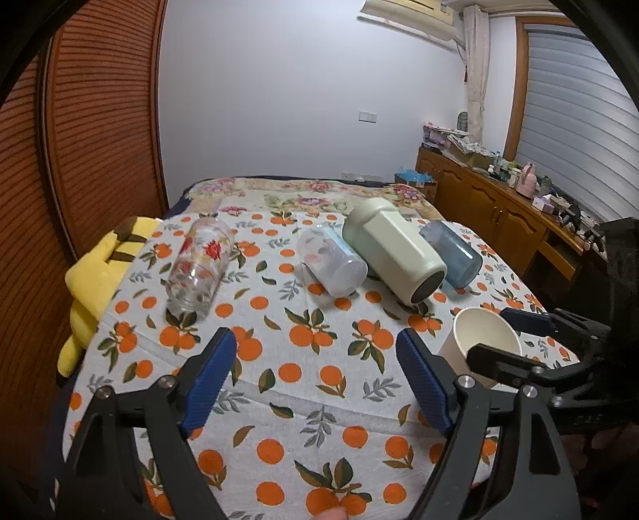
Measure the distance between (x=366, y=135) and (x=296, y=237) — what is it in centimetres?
203.8

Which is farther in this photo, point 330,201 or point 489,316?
point 330,201

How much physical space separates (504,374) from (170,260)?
38.8 cm

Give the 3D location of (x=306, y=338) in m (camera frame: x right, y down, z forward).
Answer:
(-0.011, 0.073, 0.239)

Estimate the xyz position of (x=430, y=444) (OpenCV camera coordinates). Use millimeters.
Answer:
(97, 153, 153)

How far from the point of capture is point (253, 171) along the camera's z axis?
204.5 cm

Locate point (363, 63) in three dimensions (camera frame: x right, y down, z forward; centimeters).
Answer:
(39.2, -175.7, 156.0)

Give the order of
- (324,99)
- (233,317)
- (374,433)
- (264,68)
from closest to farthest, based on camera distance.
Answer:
1. (374,433)
2. (233,317)
3. (264,68)
4. (324,99)

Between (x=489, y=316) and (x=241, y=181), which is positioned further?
(x=241, y=181)

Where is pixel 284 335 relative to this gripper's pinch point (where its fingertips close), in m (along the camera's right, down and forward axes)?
(-0.033, 0.035, 0.109)

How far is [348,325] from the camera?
25.8 cm

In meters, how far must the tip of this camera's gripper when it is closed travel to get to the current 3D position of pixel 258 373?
0.11

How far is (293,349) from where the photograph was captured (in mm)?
227

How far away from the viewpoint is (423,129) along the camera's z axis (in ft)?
6.56

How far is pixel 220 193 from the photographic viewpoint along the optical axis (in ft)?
3.76

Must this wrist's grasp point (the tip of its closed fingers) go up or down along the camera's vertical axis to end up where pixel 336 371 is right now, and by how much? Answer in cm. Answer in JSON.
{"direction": "down", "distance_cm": 6.2}

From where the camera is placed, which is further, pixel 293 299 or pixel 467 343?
pixel 293 299

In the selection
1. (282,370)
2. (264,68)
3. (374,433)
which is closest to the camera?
(374,433)

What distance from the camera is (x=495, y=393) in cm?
6.3

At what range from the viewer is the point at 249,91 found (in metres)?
1.59

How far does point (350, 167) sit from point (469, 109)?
1.33 metres

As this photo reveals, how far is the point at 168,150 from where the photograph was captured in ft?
5.68

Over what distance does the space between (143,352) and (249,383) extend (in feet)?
0.39

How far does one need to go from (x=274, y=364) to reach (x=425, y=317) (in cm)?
18.8

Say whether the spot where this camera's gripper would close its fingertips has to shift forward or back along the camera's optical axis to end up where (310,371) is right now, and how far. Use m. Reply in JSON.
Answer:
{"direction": "forward", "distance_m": 0.079}

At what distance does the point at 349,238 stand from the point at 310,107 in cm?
195.3

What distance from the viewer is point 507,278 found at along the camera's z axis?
1.198ft
